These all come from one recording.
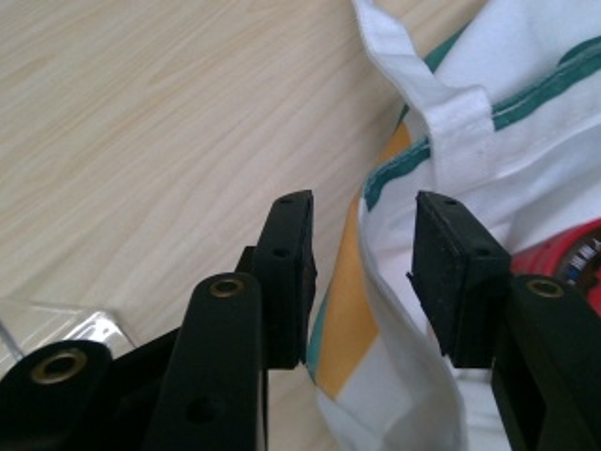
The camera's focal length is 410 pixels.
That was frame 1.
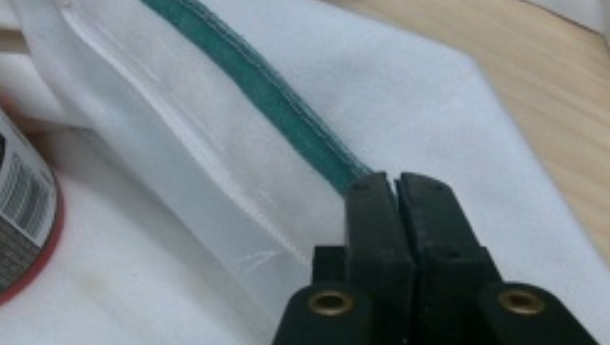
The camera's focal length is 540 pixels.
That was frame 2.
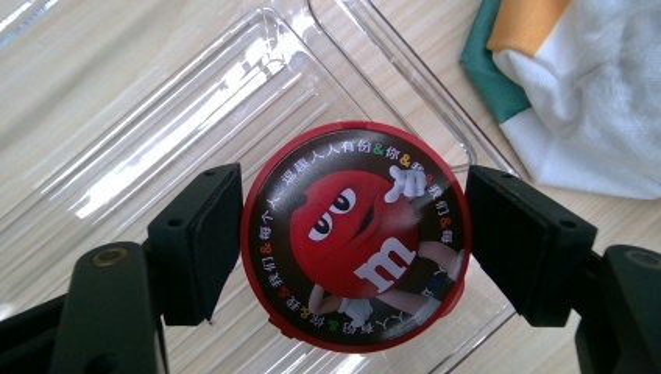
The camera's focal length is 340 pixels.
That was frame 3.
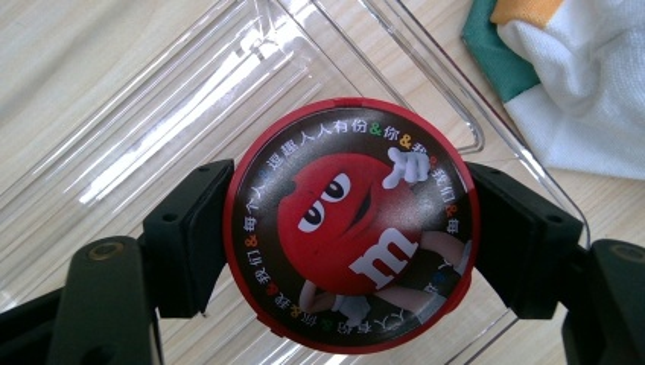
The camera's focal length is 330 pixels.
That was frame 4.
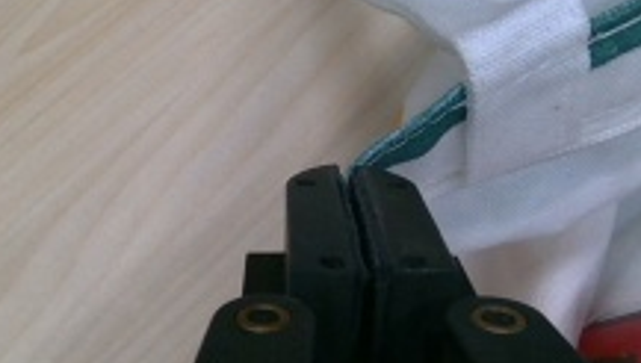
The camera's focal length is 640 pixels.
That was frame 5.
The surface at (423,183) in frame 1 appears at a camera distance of 14.3 cm.
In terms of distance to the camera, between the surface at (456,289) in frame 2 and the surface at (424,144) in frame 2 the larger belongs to the surface at (424,144) in frame 2.
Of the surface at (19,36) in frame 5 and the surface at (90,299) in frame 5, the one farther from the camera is the surface at (19,36) in frame 5.
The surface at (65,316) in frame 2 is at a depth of 16.9 cm.
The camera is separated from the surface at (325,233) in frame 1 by 20.6 cm.
